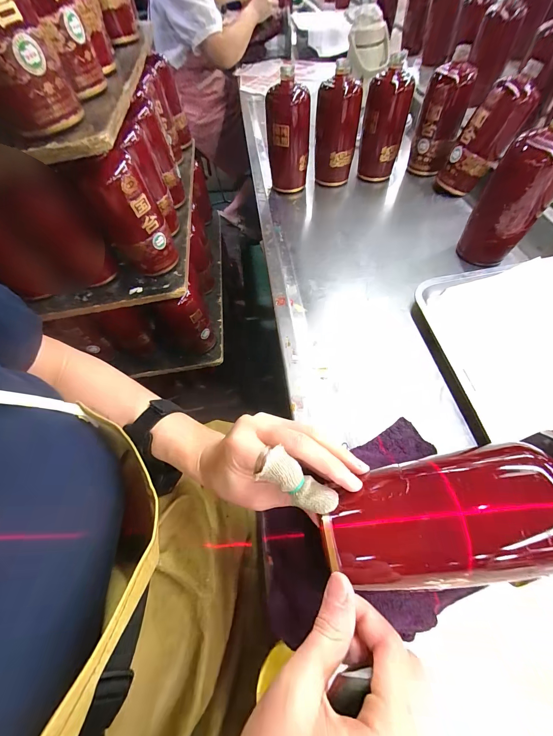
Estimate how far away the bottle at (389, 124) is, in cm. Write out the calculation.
Edges: (396, 67), (368, 182)
Real span ≈ 25.1 cm
Span in the image = √((396 − 368)² + (182 − 67)²) = 118 px
Focal length ≈ 290 px
Depth = focal length × real span ÷ span in the image = 290 × 25.1 ÷ 118 = 61.7 cm
